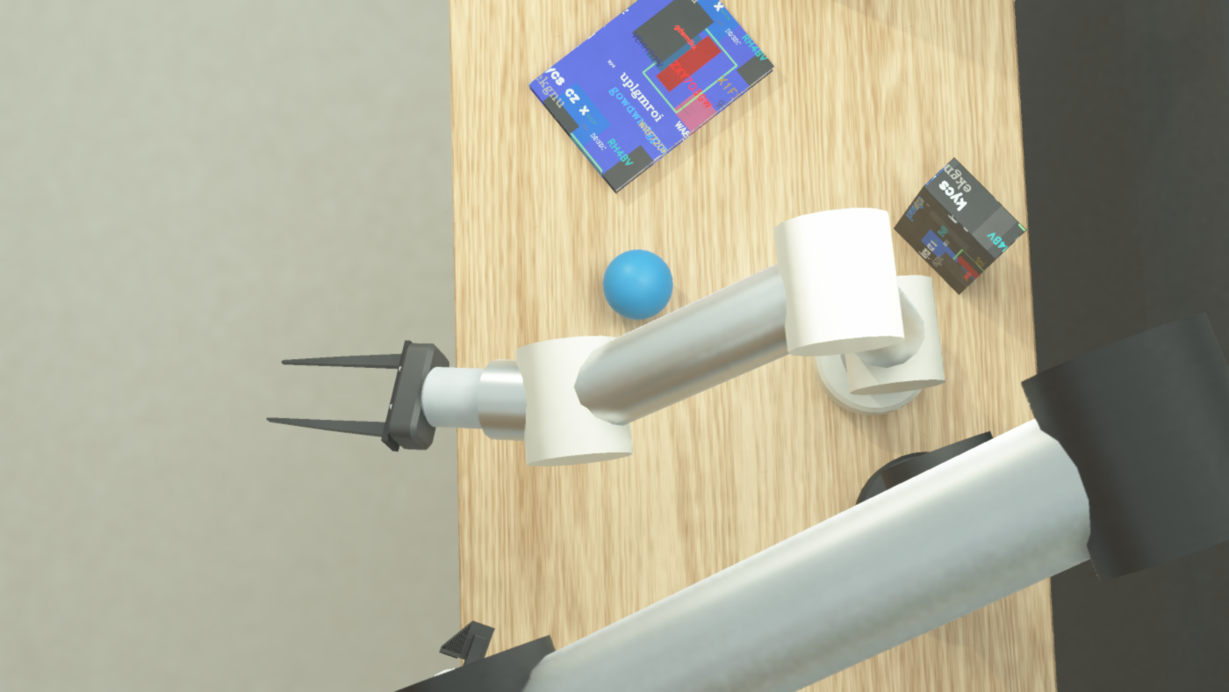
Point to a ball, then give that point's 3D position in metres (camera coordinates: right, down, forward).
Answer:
[637,284], at (0.022, -0.057, 1.778)

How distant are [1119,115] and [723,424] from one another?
1.878ft

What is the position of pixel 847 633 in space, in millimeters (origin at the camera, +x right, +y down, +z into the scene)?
(124, 153, 1023)

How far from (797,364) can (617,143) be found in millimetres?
274

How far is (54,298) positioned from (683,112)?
1172 mm

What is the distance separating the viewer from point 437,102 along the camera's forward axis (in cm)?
269.7

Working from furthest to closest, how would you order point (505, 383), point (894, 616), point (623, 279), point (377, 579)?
point (377, 579) > point (623, 279) > point (505, 383) > point (894, 616)

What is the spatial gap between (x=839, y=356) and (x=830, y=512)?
14.8 cm

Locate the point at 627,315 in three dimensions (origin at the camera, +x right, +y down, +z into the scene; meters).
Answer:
(0.012, -0.028, 1.800)

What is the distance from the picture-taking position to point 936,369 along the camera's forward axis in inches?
65.59

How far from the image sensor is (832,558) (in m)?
1.024

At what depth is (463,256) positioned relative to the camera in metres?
1.848

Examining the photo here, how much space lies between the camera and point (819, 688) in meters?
1.789

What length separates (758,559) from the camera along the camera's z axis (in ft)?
3.476

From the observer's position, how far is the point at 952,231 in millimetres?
1706

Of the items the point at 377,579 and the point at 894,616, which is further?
the point at 377,579

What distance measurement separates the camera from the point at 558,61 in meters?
1.862

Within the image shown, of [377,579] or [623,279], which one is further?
[377,579]
